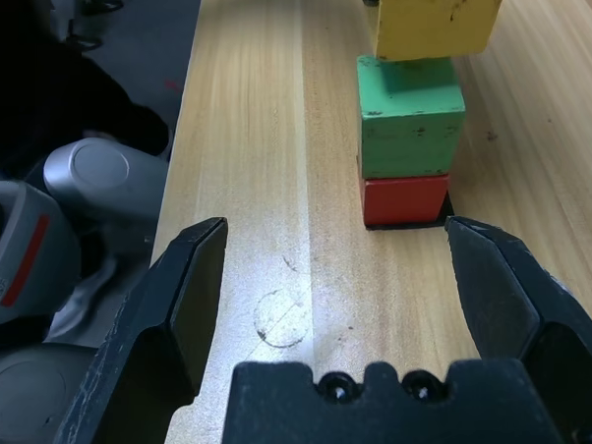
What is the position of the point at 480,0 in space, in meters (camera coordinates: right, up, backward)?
(0.060, 0.072, -0.124)

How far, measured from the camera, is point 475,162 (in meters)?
0.227

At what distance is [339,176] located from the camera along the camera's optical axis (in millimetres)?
233

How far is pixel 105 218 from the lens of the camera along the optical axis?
1.420 ft

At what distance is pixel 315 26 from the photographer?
0.309 meters

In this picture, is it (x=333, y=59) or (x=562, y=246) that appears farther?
(x=333, y=59)

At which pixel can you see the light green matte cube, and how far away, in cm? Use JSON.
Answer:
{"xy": [411, 116], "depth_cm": 14.8}

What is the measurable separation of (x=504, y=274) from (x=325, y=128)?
18.3 cm

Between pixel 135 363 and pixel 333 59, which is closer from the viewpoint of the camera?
pixel 135 363

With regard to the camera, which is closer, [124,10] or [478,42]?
[478,42]

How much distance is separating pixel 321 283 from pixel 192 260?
0.374 feet

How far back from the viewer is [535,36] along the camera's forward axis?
27.5 centimetres

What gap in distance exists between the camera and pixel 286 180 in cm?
23.5

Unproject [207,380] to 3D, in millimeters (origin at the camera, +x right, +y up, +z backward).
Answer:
(-41, -74, -181)

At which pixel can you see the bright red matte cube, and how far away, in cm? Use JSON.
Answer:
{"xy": [404, 197], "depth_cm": 19.1}

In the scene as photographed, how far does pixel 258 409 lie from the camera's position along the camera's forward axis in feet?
0.186

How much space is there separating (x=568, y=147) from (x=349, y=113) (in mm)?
132

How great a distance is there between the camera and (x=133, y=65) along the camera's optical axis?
1560 millimetres
